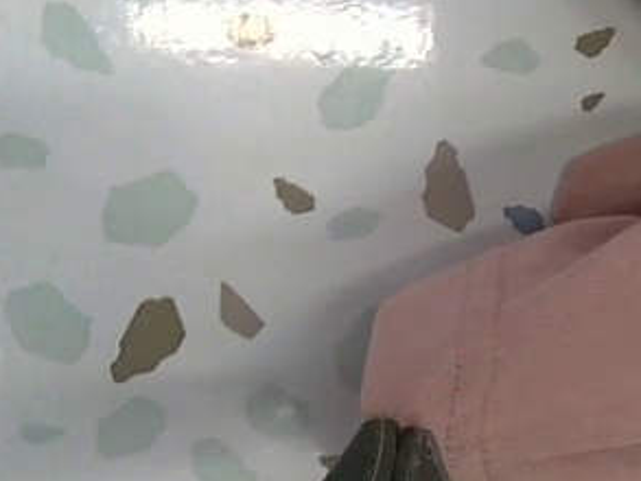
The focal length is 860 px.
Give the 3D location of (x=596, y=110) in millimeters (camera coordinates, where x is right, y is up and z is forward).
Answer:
(66, 31, 201)

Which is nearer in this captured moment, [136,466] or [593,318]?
[593,318]

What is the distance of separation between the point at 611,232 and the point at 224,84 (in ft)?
0.294

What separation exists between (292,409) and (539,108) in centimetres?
9.1

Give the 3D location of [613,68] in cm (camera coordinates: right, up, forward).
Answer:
(7.0, 4.1, 20.0)

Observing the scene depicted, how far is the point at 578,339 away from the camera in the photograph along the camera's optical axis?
0.553 feet

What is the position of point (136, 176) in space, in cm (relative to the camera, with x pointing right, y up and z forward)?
(-3.7, 1.3, 18.3)

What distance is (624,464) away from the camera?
17.9cm

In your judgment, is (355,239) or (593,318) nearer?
(593,318)

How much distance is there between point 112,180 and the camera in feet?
0.597

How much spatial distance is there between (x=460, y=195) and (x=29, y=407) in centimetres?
10.4

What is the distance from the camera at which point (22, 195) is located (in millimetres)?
179

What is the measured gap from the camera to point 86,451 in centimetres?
18.9

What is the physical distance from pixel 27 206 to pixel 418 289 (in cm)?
8.1

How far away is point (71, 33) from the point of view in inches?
6.95

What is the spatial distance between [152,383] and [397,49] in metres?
0.090

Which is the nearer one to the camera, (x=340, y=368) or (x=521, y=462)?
(x=521, y=462)

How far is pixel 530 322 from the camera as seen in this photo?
0.169 metres

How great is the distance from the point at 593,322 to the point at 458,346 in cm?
2.9

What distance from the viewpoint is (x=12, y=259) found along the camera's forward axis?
0.592 ft

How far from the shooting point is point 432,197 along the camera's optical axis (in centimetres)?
19.6
